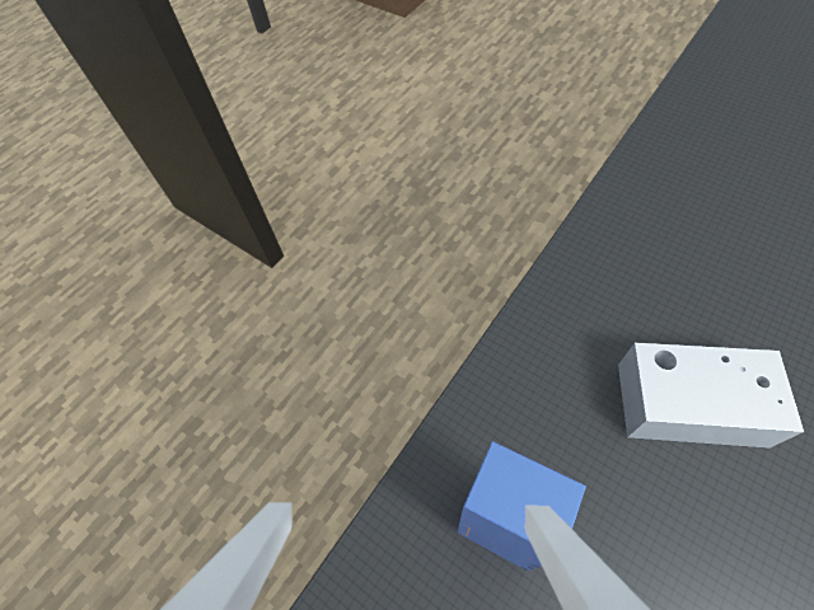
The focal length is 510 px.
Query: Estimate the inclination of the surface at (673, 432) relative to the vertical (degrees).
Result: 0
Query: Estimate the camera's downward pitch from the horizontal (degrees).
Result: 59
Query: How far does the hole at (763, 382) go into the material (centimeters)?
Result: 1.4
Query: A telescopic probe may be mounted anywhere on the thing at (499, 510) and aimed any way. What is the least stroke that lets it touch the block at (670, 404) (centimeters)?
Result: 11.6
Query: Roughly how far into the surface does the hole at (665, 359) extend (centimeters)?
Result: 2.7
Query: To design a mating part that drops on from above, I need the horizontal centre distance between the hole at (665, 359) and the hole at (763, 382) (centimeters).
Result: 8.6
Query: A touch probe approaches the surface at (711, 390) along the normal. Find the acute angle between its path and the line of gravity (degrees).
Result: 0
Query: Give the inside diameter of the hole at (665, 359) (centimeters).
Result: 2.1
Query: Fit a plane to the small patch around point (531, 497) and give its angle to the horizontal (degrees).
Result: 0
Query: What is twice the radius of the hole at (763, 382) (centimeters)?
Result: 1.2
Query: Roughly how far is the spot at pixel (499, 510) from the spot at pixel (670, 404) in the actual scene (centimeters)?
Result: 22.3
